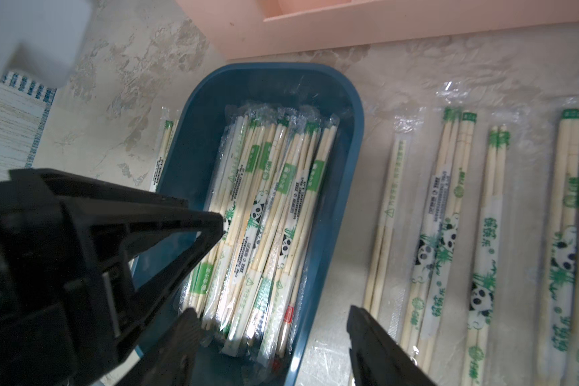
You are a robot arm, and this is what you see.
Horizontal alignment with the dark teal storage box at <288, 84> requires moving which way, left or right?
The dark teal storage box at <288, 84>? right.
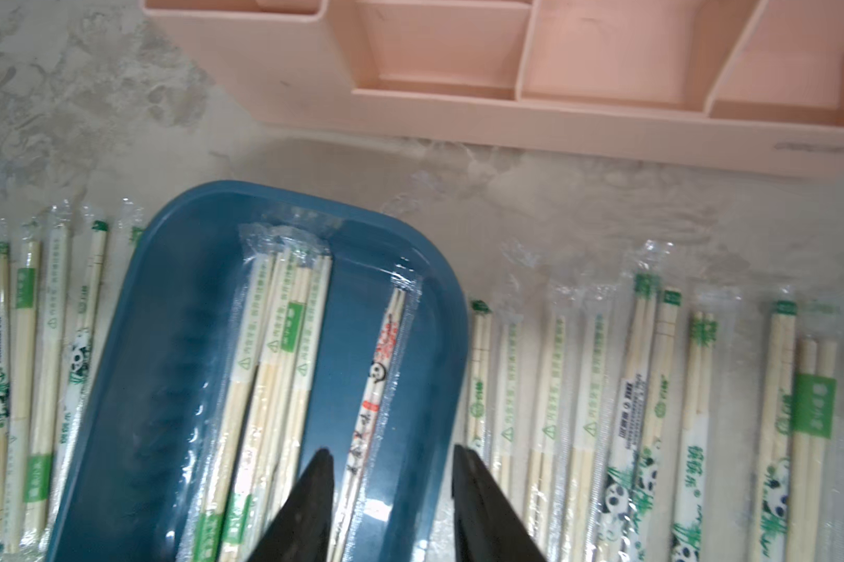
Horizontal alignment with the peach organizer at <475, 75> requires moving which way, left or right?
The peach organizer at <475, 75>? right.
